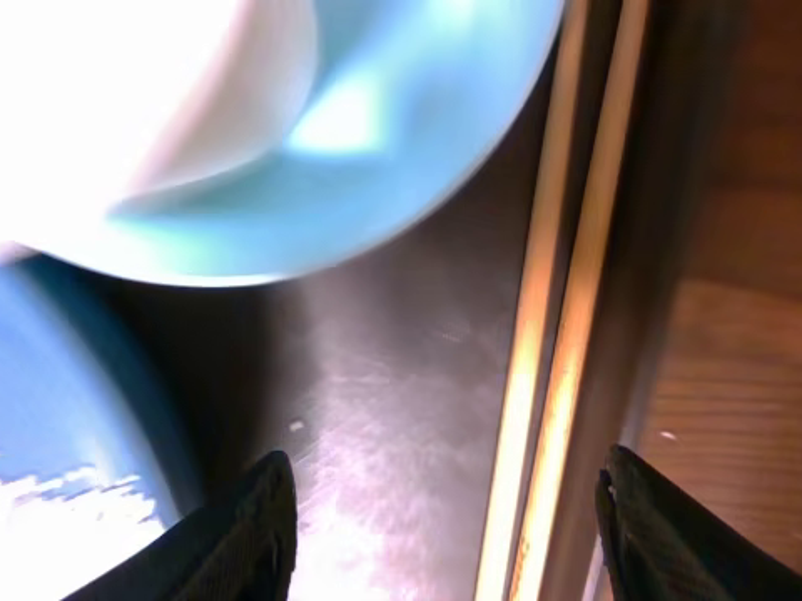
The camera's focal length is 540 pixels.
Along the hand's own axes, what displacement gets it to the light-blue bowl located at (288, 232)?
left 2.7 centimeters; up 4.1 centimeters; forward 2.3 centimeters

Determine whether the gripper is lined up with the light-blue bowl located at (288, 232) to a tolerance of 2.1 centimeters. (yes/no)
no

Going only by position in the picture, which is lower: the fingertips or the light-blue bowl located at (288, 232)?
the fingertips

